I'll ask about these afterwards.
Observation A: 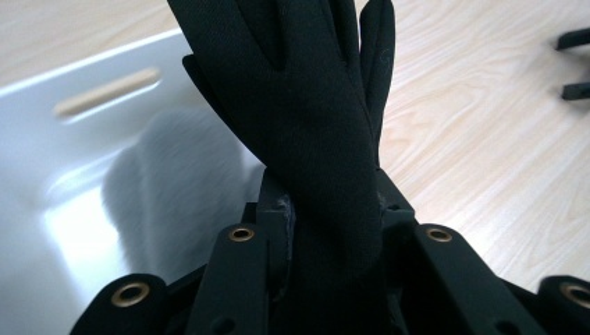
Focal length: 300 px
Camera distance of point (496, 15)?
Close to 16.8 in.
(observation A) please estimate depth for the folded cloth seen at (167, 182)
It's roughly 10.1 in from the lens.
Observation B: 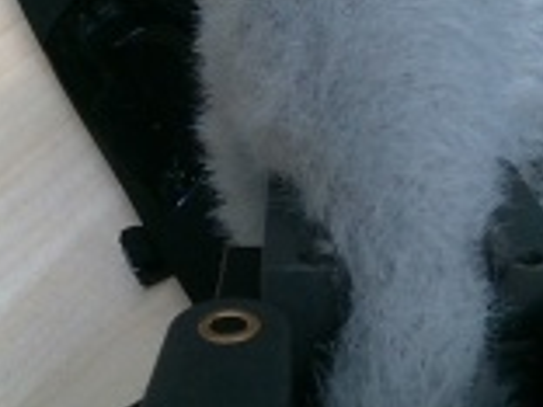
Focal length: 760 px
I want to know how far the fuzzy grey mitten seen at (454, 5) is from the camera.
3.5 in, roughly.
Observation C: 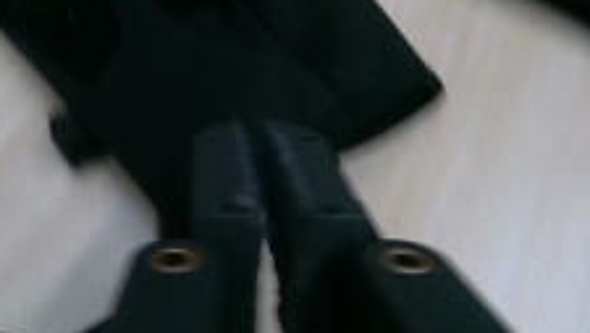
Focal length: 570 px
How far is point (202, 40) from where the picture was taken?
The camera is 5.5 in from point (202, 40).
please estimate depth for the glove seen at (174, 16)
It's 5.6 in away.
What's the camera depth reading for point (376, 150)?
6.2 in, roughly.
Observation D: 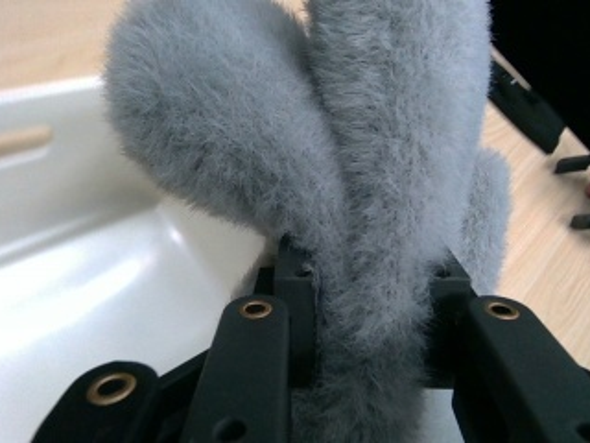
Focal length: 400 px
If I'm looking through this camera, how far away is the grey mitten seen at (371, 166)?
The grey mitten seen at (371, 166) sits about 3.3 in away.
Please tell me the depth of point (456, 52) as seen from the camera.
The camera is 3.3 in from point (456, 52).
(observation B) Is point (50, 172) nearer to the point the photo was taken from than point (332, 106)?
No.
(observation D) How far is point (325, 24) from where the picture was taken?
Somewhere near 3.4 in.
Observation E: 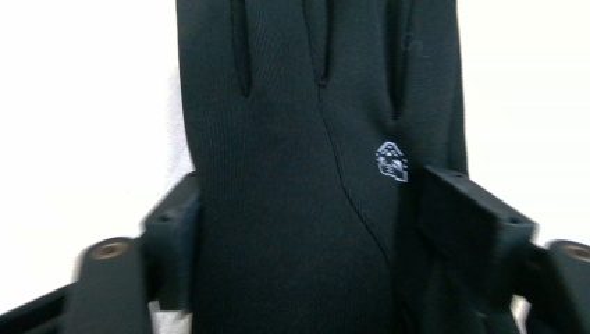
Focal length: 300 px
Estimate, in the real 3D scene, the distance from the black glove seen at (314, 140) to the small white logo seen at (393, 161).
Approximately 1.1 in.
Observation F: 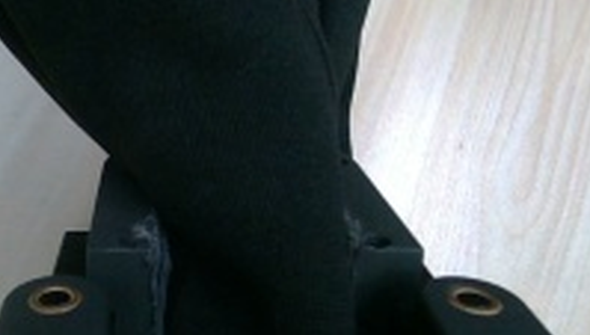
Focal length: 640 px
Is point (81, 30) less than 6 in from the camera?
Yes.
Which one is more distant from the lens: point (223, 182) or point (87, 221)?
Point (87, 221) is further away.
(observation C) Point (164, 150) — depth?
4.9 in or so.
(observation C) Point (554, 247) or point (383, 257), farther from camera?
Point (554, 247), it's more distant.
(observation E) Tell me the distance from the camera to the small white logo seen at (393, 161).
Close to 3.8 in.
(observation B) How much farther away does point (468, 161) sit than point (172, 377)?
Approximately 0.8 in.
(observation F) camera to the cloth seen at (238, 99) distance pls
Maybe 3.2 in.
